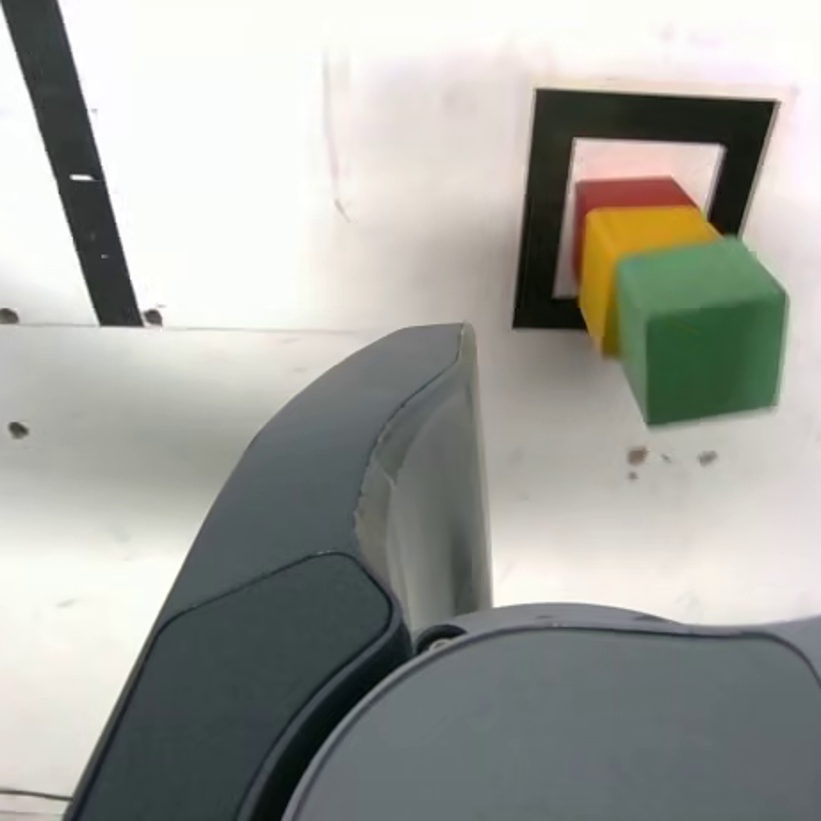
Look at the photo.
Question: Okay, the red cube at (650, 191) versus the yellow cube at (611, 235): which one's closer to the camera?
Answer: yellow cube

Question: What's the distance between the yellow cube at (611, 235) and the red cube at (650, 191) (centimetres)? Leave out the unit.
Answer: 5.1

